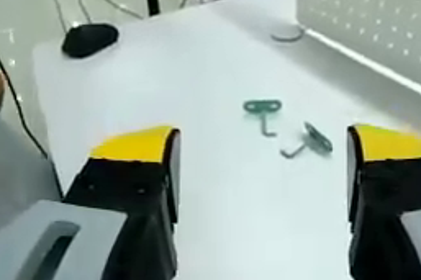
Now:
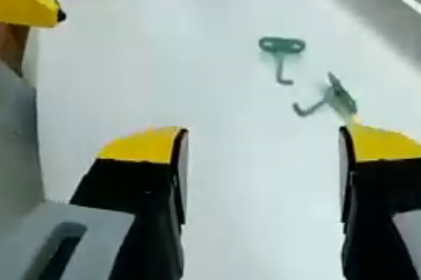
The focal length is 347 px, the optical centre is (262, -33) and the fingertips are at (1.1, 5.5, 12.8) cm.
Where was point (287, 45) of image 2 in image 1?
[266, 105]
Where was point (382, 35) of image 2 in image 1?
[344, 90]
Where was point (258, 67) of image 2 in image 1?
[244, 125]
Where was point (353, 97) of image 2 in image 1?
[329, 139]
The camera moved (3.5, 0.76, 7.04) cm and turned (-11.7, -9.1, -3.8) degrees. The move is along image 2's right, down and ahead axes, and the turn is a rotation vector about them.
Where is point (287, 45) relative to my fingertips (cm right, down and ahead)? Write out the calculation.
Match in image 1: (266, 105)
Lens distortion: small
Corrected for the turn = (266, 105) rotated by (11.7, 9.1, 3.8) degrees = (313, 31)
Parallax in x = 313 − 287 = 26 px
Pixels from centre = 313 − 262 = 51 px
Depth = (focal length × move right − pixels from centre × move ahead) ÷ parallax = (347 × 3.5 − 51 × 7.04) ÷ 26 = (1214.5 − 359.04) ÷ 26 = 855.46 ÷ 26 = 32.9 cm
Right of the camera = (x − centre x) × depth ÷ focal length = (287 − 262) × 32.9 ÷ 347 = 2.4 cm
Down from the camera = (y − centre y) × depth ÷ focal length = (45 − (-33)) × 32.9 ÷ 347 = 7.4 cm
From the fingertips = (right, down, depth) − fingertips = (2.4, 7.4, 32.9) − (1.1, 5.5, 12.8) = (1.3, 1.9, 20.1) cm
If I closed now, would that point be between the fingertips? no
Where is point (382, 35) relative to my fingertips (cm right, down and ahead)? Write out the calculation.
Match in image 1: (344, 90)
Lens distortion: too large to triangulate
Estimated depth ≈ 35.3 cm
Right of the camera ≈ 12.9 cm
Down from the camera ≈ 7.3 cm
From the fingertips = (right, down, depth) − fingertips = (12.9, 7.3, 35.3) − (1.1, 5.5, 12.8) = (11.8, 1.8, 22.5) cm
If I closed now, would that point be between the fingertips? no
